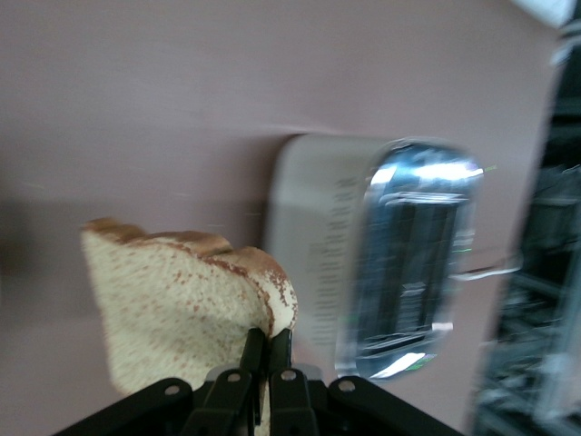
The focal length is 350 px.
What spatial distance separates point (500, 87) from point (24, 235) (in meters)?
0.755

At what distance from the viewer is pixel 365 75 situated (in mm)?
476

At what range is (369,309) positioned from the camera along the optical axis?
0.323 m

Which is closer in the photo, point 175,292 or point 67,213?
point 175,292

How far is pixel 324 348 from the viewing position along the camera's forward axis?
0.336 m

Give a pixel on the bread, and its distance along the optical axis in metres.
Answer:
(173, 304), 0.176 metres

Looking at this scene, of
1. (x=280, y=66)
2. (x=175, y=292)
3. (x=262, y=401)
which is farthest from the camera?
(x=280, y=66)

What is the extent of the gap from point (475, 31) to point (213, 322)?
63.6 cm

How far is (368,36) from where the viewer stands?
1.517 feet

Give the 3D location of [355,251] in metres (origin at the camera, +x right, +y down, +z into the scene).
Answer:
(0.054, 0.027, 0.301)

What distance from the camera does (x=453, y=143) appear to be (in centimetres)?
61.0

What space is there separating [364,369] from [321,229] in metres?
0.143

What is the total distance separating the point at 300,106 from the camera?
0.435 metres

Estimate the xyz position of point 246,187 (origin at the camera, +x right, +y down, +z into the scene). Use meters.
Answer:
(-0.055, -0.038, 0.422)

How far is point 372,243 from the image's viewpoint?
0.303 metres

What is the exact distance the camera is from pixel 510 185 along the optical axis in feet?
2.442

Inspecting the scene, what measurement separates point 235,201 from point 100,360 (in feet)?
0.749

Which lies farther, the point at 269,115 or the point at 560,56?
the point at 560,56
